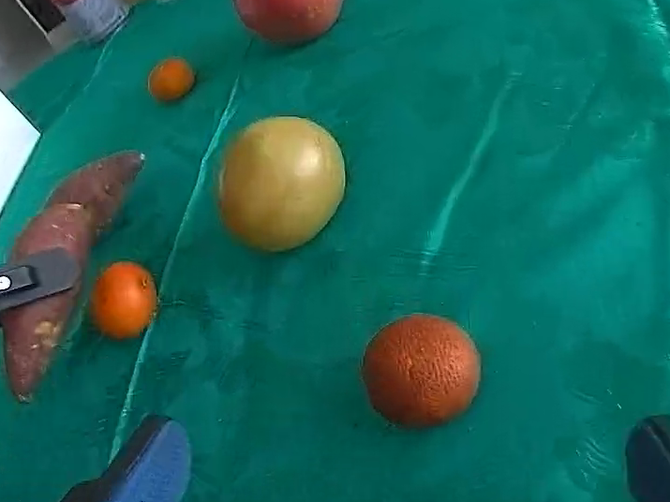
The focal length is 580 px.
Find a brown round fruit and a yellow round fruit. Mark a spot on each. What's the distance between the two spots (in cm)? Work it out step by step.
Brown round fruit: at (420, 371), depth ≈ 15.1 cm
Yellow round fruit: at (284, 169), depth ≈ 20.9 cm
Difference in the image plane ≈ 8.0 cm
Depth difference = 20.9 - 15.1 = 5.8 cm
Distance = √(difference in the image plane² + depth difference²) = √(8.0² + 5.8²) = 9.9 cm
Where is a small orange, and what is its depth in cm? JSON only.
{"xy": [123, 299], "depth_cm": 22.2}
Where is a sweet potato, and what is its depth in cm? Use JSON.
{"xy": [34, 329], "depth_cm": 21.2}
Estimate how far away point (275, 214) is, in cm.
21.0
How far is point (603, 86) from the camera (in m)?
0.21
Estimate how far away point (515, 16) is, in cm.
26.3
